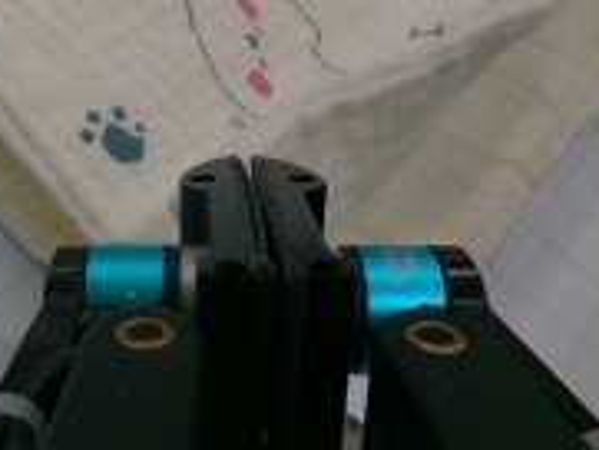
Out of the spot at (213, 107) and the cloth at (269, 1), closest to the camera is the spot at (213, 107).
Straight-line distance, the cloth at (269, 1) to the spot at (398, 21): 0.042 m.
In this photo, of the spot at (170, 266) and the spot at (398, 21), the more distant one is the spot at (398, 21).
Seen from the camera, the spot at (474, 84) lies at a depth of 0.230 m.
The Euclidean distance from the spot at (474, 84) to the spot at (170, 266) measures 0.169 m.
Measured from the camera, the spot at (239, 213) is 0.090 m away.
